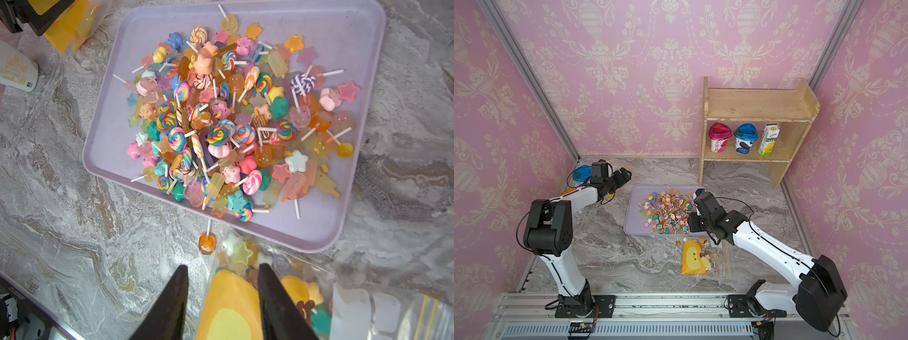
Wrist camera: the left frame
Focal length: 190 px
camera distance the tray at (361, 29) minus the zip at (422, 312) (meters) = 0.038
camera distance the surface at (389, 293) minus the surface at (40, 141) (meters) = -0.176
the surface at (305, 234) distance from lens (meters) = 0.213
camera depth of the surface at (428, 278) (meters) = 0.182
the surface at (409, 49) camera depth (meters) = 0.206
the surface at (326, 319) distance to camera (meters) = 0.182
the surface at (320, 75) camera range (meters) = 0.217
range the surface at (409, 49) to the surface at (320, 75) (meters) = 0.092
